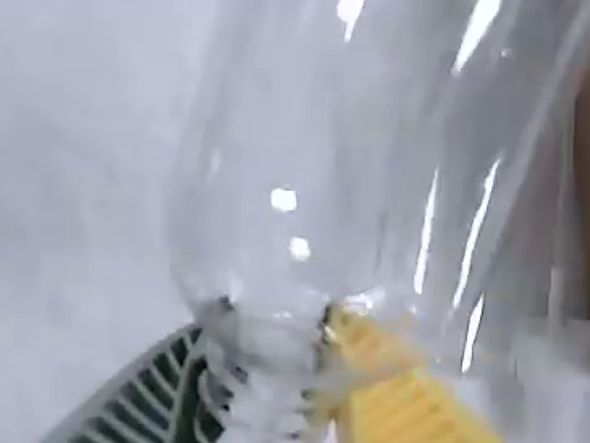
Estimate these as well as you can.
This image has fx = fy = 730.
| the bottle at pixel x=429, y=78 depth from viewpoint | 20 cm |
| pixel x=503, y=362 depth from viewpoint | 22 cm |
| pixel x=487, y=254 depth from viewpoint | 21 cm |
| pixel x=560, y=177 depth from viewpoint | 21 cm |
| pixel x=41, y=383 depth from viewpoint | 23 cm |
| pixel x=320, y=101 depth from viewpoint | 21 cm |
